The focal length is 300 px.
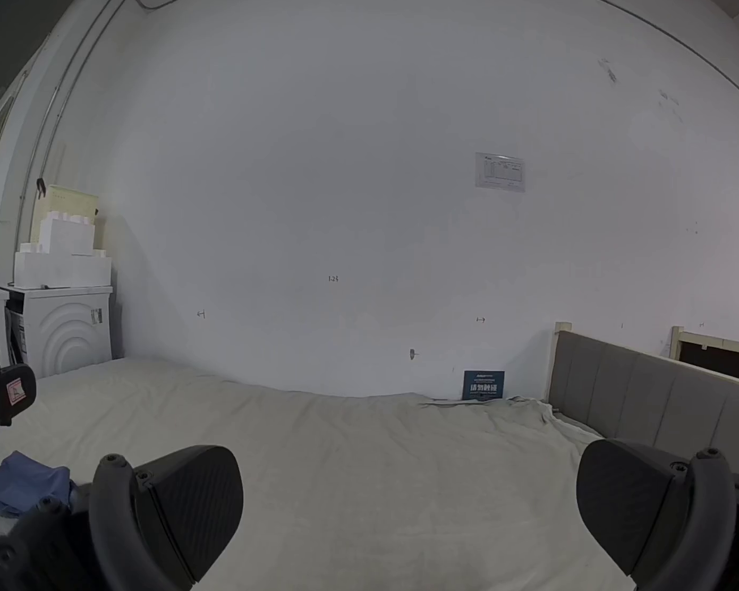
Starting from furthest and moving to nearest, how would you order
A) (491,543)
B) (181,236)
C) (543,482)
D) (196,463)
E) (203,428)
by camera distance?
(181,236) → (203,428) → (543,482) → (491,543) → (196,463)

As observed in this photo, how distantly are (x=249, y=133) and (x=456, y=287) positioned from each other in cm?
118.3

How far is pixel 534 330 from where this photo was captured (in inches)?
44.90

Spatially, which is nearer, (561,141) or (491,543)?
(491,543)

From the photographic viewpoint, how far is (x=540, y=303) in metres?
1.135

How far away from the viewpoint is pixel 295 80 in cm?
121.0

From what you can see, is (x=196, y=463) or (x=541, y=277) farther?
(x=541, y=277)

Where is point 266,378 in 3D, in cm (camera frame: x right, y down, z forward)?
(-46.0, 36.1, 126.1)

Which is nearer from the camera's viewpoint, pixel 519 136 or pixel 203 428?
pixel 203 428

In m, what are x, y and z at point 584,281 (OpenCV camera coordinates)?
(0.944, -0.063, 1.108)

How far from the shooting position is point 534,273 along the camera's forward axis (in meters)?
1.135

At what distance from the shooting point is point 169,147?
129.4cm

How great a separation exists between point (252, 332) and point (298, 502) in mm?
874

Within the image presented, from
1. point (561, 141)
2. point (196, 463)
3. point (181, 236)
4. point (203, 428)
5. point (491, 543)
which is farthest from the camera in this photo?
point (181, 236)

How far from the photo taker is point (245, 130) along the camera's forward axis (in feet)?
4.081

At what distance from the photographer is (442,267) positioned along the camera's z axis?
1.177 m

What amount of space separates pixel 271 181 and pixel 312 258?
40.2cm

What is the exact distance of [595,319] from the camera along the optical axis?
110.5cm

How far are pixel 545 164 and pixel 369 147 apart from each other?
78.9 centimetres

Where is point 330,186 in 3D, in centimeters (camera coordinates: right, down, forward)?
(-17.3, -45.2, 121.2)

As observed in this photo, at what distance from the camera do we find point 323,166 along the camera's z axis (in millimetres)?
1212

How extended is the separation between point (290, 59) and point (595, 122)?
1581 millimetres

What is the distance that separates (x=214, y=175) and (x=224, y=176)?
0.192ft
